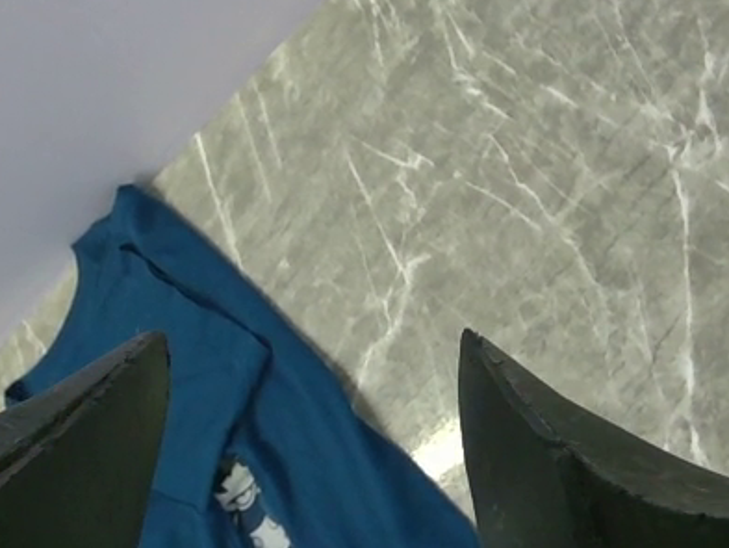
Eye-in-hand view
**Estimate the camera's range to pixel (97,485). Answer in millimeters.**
105 mm

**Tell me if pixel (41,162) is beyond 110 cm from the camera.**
No

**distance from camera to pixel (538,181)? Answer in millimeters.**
449 mm

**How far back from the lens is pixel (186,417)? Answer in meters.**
0.536 m

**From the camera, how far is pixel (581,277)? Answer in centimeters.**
43.5 cm

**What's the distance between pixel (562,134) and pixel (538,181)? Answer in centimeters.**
3.1 cm

